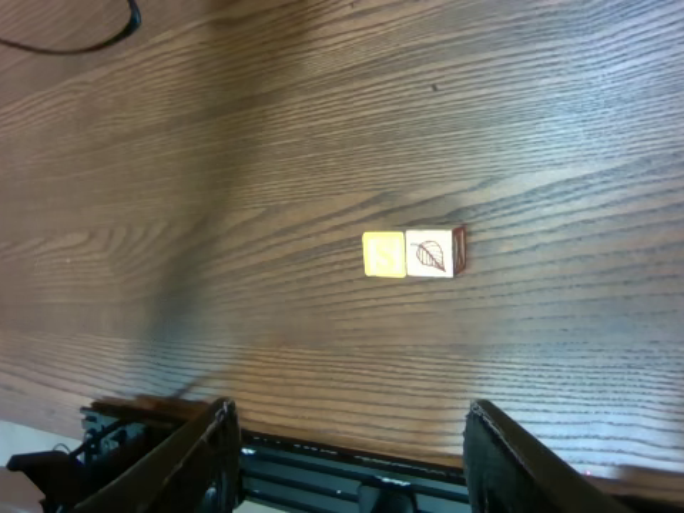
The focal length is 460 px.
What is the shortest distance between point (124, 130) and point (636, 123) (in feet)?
1.427

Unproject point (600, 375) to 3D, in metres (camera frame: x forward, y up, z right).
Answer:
(0.277, -0.072, 0.158)

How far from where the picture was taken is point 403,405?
0.350m

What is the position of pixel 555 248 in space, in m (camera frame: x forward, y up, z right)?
(0.278, 0.005, 0.130)

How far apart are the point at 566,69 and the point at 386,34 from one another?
118mm

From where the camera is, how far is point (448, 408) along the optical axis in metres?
0.332

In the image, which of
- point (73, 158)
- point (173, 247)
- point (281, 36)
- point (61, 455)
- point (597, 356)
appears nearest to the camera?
point (597, 356)

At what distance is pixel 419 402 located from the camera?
343 millimetres

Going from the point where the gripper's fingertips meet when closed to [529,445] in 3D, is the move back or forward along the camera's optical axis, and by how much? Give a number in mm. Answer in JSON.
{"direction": "back", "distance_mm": 24}

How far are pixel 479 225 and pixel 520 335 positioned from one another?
76 mm

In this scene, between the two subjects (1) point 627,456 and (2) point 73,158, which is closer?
(1) point 627,456

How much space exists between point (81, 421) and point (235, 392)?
292 mm

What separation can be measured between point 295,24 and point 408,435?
1.054ft

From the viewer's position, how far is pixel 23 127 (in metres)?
0.551

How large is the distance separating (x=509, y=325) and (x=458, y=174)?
0.104 metres

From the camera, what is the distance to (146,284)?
0.483 metres

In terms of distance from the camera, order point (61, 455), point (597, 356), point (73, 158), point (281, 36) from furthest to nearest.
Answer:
1. point (73, 158)
2. point (61, 455)
3. point (281, 36)
4. point (597, 356)

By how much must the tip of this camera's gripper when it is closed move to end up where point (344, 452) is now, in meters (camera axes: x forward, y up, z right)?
(0.285, -0.127, 0.001)

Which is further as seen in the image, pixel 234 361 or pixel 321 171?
pixel 234 361

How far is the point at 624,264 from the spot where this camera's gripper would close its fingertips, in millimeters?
233

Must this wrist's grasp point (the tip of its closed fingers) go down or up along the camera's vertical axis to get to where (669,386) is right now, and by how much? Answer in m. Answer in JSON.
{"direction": "down", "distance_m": 0.040}

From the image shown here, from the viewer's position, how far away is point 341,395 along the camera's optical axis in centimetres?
37.8

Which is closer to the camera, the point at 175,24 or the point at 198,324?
the point at 175,24

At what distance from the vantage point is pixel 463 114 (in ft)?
0.959

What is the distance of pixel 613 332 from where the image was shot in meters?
0.270

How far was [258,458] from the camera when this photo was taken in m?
0.414

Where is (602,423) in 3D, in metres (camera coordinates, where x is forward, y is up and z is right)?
(0.281, -0.104, 0.161)
